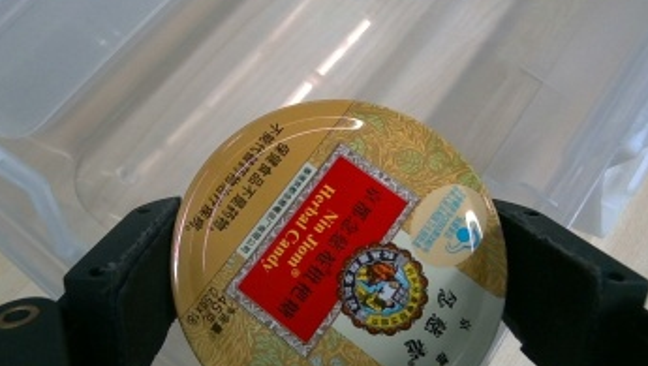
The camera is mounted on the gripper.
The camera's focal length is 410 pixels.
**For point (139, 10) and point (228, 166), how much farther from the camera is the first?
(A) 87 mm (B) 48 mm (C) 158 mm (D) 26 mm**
C

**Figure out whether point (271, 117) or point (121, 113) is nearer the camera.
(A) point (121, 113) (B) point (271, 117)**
B

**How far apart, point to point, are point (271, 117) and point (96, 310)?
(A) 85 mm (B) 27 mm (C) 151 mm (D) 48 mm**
D

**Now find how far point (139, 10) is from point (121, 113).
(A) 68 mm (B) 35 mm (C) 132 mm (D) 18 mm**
A

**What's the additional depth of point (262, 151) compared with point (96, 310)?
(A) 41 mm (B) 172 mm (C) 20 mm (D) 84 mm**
C

